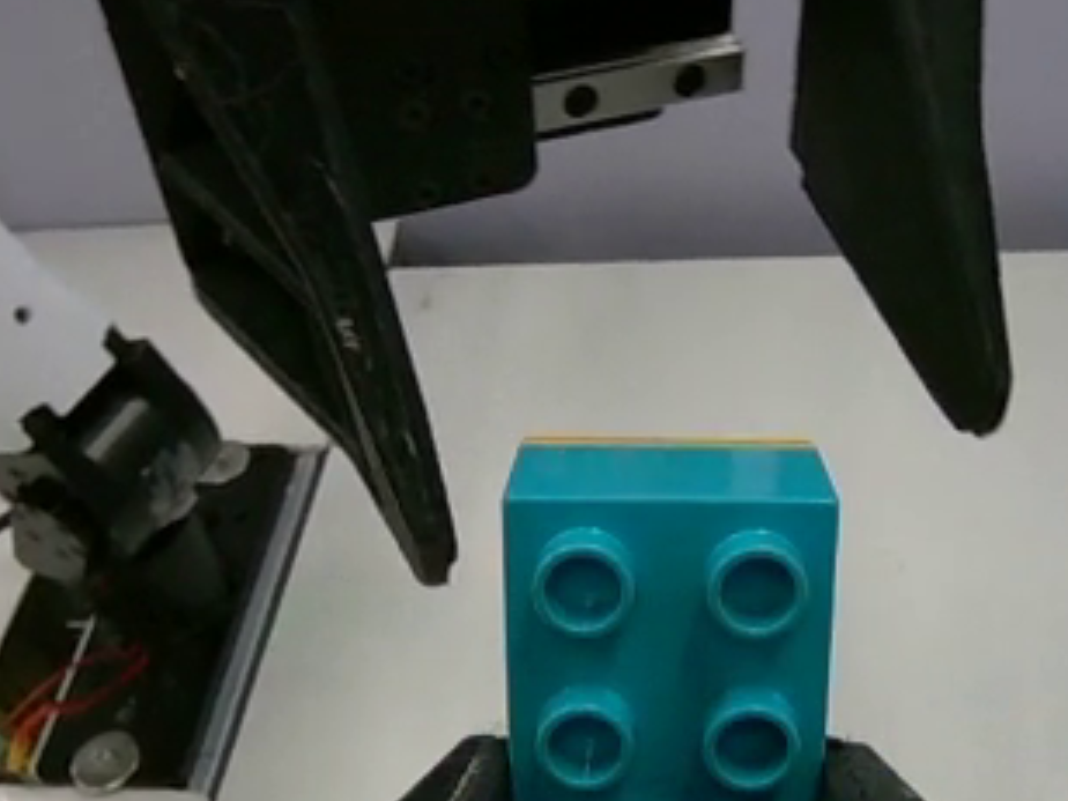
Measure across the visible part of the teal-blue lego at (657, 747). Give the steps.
Physical size ≈ 3.1 cm
Edges: (510, 745), (822, 751)
Size in pixels = √((822 - 510)² + (751 - 745)²) = 312 px
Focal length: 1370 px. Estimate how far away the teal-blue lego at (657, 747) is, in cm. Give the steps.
Distance from the camera = focal length × physical size / size in pixels = 1370 × 3.1 / 312 = 13.6 cm
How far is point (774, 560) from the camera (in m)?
0.13
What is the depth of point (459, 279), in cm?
78.6
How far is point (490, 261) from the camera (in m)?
0.83
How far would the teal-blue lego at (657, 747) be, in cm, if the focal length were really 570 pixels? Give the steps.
Distance from the camera = focal length × physical size / size in pixels = 570 × 3.1 / 312 = 5.7 cm
